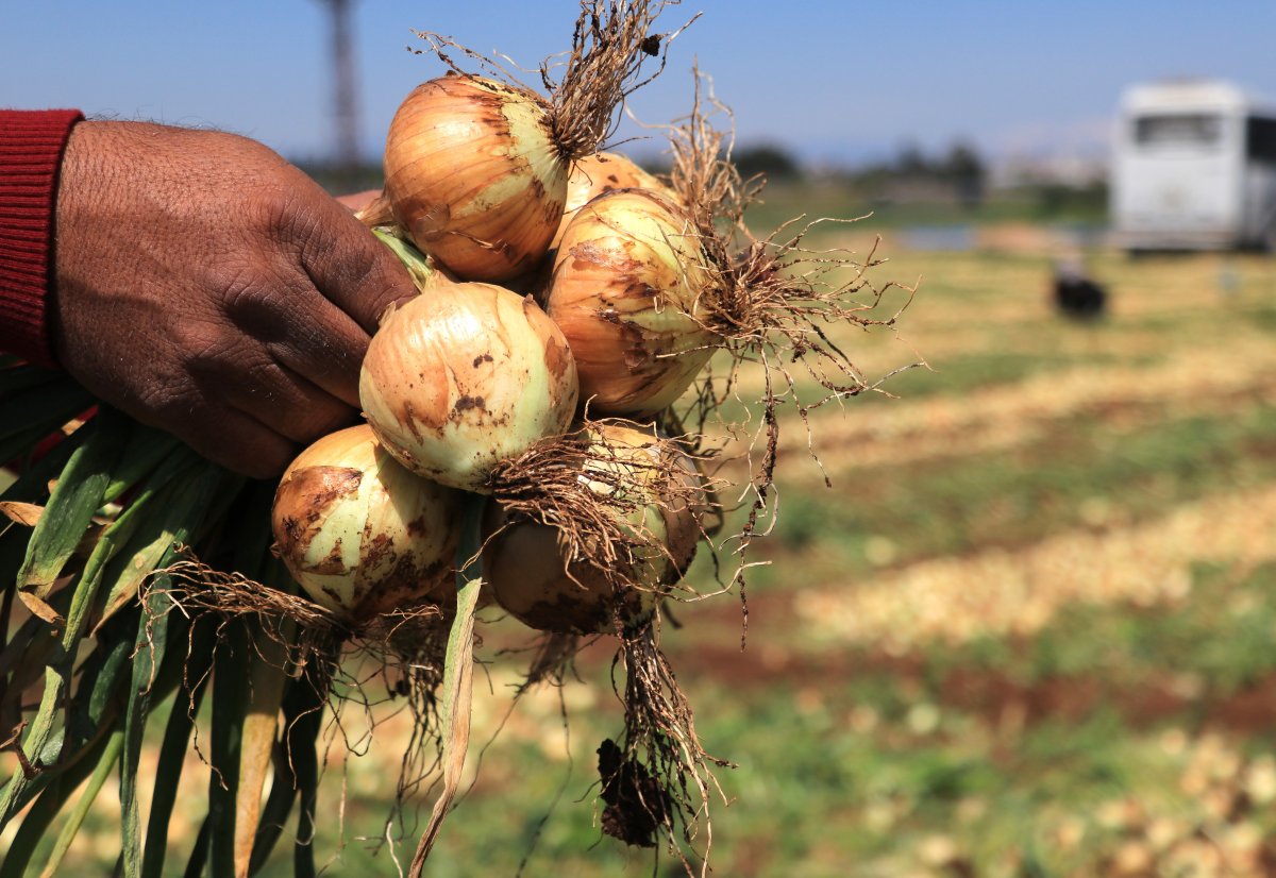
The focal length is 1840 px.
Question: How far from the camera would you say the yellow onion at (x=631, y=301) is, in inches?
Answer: 25.0 in

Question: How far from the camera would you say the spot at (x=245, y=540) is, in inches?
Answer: 27.4 in

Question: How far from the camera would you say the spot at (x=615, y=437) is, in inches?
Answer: 25.4 in

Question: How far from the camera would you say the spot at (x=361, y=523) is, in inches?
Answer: 24.7 in

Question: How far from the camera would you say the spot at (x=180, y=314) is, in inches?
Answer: 25.3 in

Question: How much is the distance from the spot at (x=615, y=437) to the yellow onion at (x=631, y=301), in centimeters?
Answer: 4.8 cm

